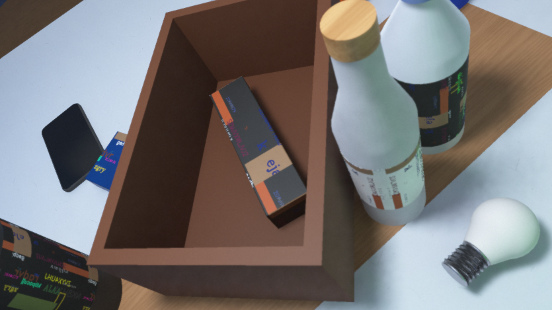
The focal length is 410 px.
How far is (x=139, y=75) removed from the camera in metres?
0.64

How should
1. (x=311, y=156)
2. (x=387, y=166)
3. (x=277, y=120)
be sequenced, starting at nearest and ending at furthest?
(x=387, y=166)
(x=311, y=156)
(x=277, y=120)

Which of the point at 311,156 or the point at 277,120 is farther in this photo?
the point at 277,120

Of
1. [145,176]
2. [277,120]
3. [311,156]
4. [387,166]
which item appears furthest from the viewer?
[277,120]

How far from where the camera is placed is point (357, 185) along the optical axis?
1.124 feet

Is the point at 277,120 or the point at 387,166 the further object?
the point at 277,120

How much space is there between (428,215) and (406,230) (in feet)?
0.08

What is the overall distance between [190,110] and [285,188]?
16.7cm

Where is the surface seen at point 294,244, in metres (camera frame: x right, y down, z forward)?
(0.018, 0.089, 0.411)

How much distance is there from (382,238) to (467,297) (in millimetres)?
83

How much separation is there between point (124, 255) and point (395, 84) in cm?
24.4

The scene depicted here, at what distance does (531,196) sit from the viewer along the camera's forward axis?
14.28 inches

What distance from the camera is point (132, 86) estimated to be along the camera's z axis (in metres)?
0.64

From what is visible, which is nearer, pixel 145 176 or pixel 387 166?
pixel 387 166

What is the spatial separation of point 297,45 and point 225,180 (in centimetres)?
18.3

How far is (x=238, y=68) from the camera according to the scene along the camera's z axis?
54.0 centimetres

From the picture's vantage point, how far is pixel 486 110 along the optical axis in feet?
1.36

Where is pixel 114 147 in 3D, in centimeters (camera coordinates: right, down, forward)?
(-21.4, -1.0, 53.9)

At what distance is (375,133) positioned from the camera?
0.27 meters

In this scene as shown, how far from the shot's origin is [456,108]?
359 mm

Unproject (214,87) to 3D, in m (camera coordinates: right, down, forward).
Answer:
(-0.084, -0.092, 0.556)

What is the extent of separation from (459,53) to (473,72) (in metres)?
0.16

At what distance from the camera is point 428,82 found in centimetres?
32.0
